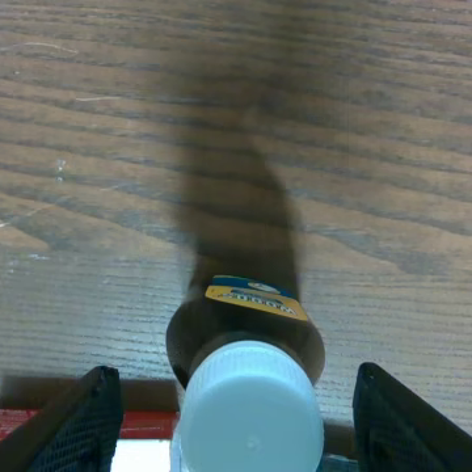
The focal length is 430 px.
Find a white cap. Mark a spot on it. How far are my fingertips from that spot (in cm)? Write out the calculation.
Where the fingertips would meet: pixel (222, 387), depth ≈ 9.5 cm
White cap: pixel (251, 420), depth ≈ 8.1 cm
Forward = object depth - fingertip depth = 8.1 - 9.5 = -1.4 cm
Right of the fingertips ≈ 0.6 cm
Down from the fingertips ≈ 0.1 cm
Distance = √(forward² + right² + down²) = √((-1.4)² + 0.6² + 0.1²) = 1.5 cm
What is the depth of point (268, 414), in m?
0.08
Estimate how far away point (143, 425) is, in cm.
18.2
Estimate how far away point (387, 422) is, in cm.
7.6
